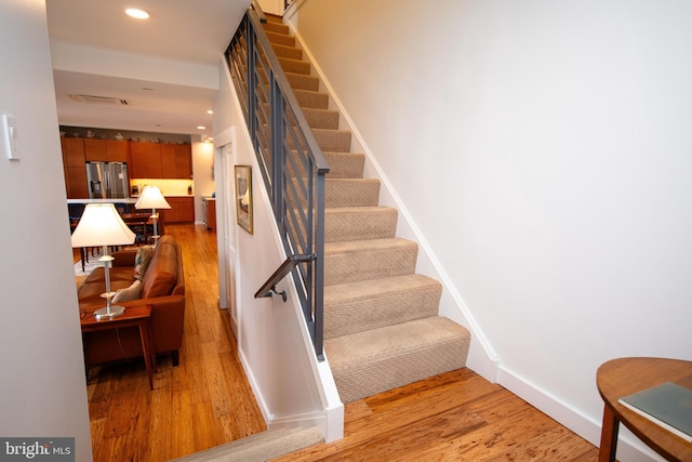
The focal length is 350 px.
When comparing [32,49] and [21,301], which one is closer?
[21,301]

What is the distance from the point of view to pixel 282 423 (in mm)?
2219

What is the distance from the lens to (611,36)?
1.33 metres

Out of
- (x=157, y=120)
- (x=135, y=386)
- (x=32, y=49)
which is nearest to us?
(x=32, y=49)

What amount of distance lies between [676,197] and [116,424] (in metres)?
3.50

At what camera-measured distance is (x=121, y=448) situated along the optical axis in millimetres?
2381

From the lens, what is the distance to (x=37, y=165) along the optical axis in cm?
123

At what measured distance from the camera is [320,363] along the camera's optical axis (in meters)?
1.66

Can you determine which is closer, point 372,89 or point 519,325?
point 519,325

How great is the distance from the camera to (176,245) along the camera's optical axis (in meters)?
4.48

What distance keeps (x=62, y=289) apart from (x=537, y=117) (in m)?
2.18

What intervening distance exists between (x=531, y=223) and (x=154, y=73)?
352 centimetres

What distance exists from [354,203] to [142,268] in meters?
2.78

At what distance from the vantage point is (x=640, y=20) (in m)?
1.25

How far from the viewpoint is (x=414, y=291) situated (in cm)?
217

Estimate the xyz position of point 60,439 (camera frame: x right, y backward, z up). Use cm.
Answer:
(-105, -129, -77)

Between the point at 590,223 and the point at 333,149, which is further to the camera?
the point at 333,149

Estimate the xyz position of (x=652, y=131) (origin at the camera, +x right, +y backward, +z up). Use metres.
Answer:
(1.07, -1.23, 0.35)

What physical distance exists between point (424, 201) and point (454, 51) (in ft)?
3.05

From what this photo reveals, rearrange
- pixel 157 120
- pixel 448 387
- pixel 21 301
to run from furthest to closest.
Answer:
pixel 157 120
pixel 448 387
pixel 21 301

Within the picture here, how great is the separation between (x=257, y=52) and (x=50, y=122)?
1.35 metres

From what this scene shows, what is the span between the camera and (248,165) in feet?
8.77

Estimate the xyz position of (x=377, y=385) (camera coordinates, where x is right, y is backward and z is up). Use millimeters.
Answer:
(165, -1817, -798)
